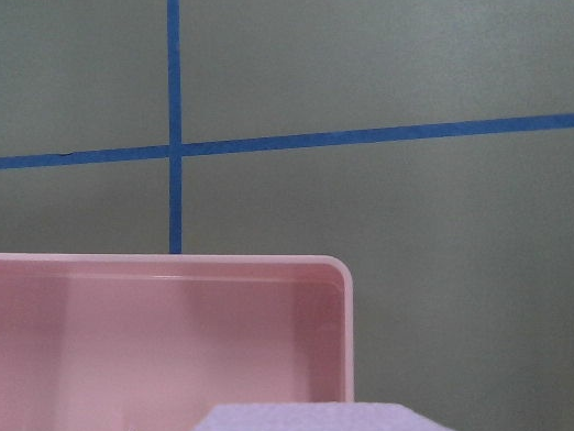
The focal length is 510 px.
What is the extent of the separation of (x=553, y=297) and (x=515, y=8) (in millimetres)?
206

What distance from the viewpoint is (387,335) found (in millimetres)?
351

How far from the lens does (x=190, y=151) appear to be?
397 mm

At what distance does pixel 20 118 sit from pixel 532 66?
403 millimetres

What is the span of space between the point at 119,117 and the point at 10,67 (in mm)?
116

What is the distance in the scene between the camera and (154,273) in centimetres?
36.4

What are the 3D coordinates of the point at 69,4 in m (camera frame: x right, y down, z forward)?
(-0.186, -0.180, 0.434)

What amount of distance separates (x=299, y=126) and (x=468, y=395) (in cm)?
22.2

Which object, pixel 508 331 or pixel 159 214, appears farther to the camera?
pixel 159 214

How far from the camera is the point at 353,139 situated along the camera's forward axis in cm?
37.7

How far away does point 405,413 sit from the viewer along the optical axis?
12.5 cm

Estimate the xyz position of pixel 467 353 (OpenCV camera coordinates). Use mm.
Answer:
(121, 93, 342)

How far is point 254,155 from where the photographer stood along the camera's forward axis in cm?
38.7

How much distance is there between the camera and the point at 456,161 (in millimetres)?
363

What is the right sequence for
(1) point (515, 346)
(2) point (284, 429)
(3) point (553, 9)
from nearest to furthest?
(2) point (284, 429)
(1) point (515, 346)
(3) point (553, 9)

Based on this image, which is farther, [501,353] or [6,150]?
[6,150]

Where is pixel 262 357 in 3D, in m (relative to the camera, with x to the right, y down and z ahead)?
(-0.018, 0.102, 0.359)

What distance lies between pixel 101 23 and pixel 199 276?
0.231 metres

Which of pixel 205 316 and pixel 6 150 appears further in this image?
pixel 6 150

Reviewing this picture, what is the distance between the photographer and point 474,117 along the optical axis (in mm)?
366

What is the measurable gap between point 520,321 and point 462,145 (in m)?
0.126

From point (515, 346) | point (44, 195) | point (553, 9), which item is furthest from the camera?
point (44, 195)

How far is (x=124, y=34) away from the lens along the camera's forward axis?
42.1cm
